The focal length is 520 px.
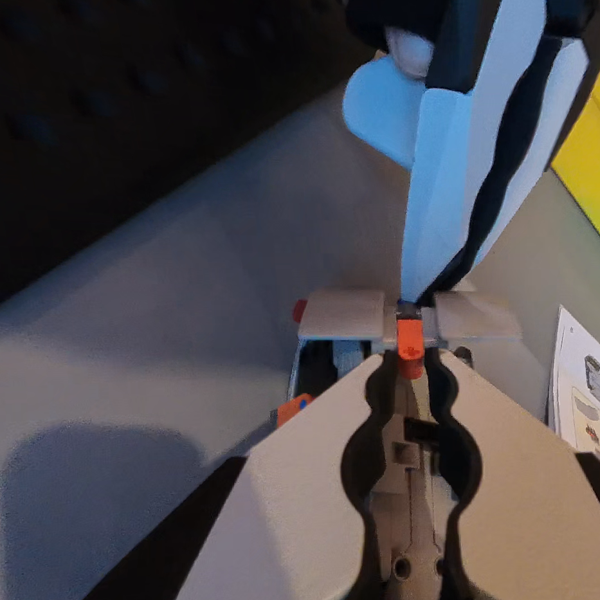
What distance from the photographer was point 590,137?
346 millimetres

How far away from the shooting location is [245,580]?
0.070 metres

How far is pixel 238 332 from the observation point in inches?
7.66

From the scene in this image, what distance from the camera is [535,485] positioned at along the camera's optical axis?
3.03 inches

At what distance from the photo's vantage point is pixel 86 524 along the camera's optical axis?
5.77 inches

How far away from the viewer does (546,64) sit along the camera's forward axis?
0.170 m

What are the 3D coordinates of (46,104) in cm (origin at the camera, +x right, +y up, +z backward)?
(-6.4, 4.9, -17.6)

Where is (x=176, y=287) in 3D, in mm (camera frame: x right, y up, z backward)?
(-38, 0, -191)

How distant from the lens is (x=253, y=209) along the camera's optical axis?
22.3cm

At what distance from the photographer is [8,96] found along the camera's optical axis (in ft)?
0.562

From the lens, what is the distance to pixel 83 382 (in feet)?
0.538

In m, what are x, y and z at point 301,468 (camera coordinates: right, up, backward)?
(0.001, -0.031, -0.090)
